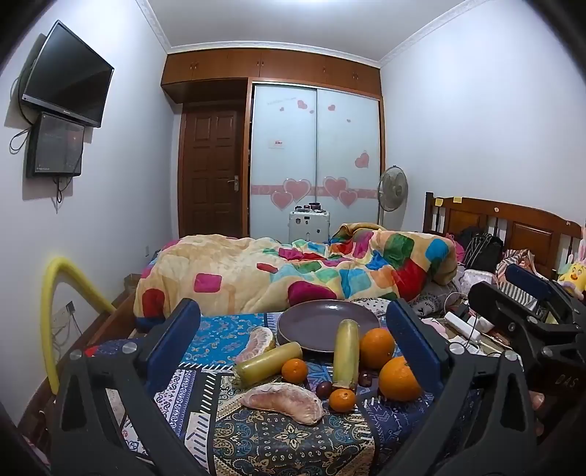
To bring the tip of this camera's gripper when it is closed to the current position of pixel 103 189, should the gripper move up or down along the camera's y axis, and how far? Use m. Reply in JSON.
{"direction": "up", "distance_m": 0.349}

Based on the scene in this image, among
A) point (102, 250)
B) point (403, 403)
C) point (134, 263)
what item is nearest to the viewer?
point (403, 403)

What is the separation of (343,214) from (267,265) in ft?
5.37

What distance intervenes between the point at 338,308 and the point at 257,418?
0.31 metres

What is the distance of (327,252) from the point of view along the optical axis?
1233 millimetres

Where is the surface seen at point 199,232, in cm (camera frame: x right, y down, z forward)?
(-119.2, -4.5, 268.8)

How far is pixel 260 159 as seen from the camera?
2.14 metres

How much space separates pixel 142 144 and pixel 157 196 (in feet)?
2.14

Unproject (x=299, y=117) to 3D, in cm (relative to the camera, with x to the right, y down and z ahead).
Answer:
(5.8, -122.4, 210.2)

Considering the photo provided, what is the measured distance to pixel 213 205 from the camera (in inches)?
104.62

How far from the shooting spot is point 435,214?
157.6 cm

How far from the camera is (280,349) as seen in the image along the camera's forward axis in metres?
0.30

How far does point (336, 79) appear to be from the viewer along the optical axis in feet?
6.66

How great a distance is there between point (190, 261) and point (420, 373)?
81.5cm

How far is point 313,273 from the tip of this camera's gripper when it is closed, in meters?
0.69

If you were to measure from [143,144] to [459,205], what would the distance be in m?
2.72

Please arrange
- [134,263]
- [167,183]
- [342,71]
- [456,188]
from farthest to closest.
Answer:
[167,183]
[342,71]
[134,263]
[456,188]

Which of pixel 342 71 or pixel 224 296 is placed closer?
pixel 224 296

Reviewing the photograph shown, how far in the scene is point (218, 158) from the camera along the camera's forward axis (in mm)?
2563

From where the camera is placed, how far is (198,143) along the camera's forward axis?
2483 mm

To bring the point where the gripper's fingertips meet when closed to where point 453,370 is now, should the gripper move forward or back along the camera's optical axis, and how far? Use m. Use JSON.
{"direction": "back", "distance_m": 0.079}

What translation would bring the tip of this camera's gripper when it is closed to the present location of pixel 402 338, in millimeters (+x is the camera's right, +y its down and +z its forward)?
(54, 16, -37)

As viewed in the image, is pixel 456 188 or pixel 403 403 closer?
pixel 403 403

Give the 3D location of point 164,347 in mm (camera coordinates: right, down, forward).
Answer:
(-49, 43, 68)

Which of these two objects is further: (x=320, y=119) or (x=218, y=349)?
(x=320, y=119)

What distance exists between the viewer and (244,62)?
6.002 ft

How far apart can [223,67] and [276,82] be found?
61.1cm
